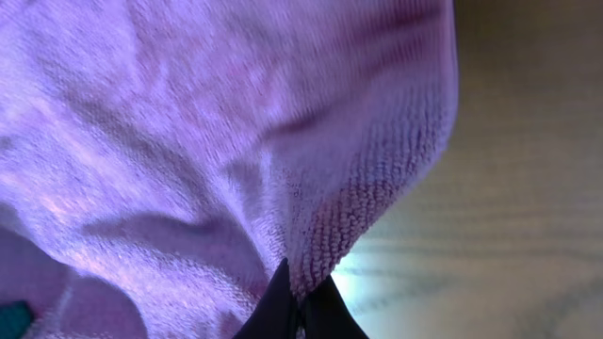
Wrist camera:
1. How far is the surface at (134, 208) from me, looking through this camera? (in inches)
6.7in
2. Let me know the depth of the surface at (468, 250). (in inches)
6.1in
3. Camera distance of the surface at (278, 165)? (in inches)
5.6in
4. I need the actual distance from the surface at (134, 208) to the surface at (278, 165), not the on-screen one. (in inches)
3.6in
